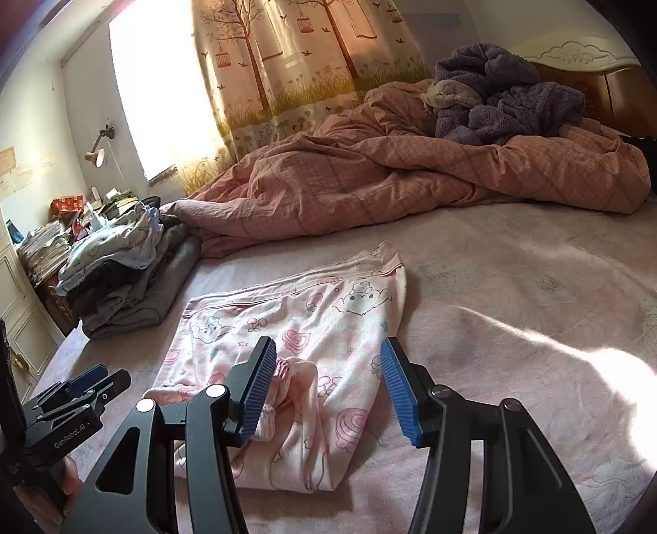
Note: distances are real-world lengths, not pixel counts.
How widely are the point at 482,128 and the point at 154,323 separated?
727mm

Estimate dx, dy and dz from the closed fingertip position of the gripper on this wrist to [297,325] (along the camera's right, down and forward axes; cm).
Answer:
(-3.1, 1.0, 11.0)

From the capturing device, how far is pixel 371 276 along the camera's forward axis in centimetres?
25.4

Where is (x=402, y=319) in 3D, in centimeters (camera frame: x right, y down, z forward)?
(6.4, 3.7, 21.3)

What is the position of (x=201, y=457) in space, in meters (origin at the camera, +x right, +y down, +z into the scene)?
(-0.032, 0.045, 0.045)

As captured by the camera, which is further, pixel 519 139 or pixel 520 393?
pixel 519 139

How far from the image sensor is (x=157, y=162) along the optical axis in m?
1.191

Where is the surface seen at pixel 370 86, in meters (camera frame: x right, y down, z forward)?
(0.215, -0.980, 1.012)

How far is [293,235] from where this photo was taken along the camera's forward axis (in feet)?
1.478

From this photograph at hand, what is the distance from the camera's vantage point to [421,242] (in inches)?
12.59

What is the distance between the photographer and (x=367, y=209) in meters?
0.396

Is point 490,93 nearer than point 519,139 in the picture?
No

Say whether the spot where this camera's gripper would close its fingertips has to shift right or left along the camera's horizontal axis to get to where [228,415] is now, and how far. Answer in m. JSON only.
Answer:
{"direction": "left", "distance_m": 0.033}

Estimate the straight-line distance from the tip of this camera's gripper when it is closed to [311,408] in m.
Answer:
0.044

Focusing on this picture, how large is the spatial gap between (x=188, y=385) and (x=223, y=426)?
0.174 m

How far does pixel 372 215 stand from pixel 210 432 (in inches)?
15.23

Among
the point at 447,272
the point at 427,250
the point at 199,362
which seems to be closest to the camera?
the point at 199,362

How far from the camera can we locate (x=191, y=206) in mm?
519

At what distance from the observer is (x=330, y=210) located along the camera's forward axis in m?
0.406

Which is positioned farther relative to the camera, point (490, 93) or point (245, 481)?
point (490, 93)

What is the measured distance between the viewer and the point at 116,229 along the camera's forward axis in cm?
34.8

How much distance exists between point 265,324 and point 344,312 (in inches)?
3.41

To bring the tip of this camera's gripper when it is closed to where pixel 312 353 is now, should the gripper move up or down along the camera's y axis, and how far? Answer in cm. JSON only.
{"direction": "down", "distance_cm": 2.3}

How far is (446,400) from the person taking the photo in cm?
6.9

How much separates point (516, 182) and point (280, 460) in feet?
1.482

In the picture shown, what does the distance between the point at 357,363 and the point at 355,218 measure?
0.939ft

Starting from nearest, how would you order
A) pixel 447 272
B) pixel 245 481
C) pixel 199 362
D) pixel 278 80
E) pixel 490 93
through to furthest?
pixel 245 481 < pixel 199 362 < pixel 447 272 < pixel 490 93 < pixel 278 80
